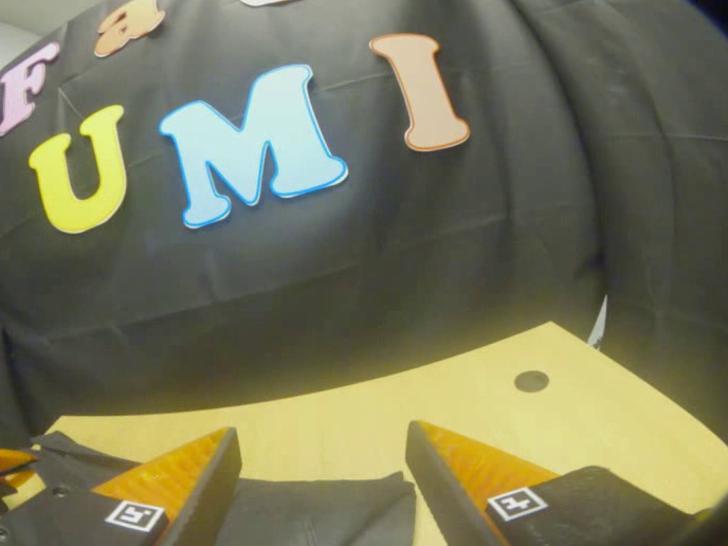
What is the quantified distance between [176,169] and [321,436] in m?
0.611

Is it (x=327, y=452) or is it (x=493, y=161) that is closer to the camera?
(x=327, y=452)

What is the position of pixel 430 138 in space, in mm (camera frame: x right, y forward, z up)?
(139, 618, 303)

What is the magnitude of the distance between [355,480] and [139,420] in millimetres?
490

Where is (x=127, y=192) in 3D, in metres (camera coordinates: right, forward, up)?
(-0.490, 0.564, 0.199)

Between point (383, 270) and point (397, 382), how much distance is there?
0.241 m

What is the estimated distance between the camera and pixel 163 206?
0.578m

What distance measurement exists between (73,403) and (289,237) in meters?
0.879

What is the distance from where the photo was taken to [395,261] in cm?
65.3

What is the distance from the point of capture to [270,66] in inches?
21.96

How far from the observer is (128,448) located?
0.417m

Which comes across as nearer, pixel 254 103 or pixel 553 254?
pixel 254 103

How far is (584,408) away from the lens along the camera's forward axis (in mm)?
353

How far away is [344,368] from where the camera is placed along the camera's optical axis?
2.237ft

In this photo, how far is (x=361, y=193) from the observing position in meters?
0.602

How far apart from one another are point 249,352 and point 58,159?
2.362 ft

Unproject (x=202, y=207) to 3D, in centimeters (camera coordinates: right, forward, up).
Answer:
(-30.5, 58.1, 14.4)

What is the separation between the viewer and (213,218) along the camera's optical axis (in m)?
0.586

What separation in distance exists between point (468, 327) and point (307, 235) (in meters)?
0.416

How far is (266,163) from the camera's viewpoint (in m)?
0.576

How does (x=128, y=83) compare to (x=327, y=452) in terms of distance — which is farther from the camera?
(x=128, y=83)
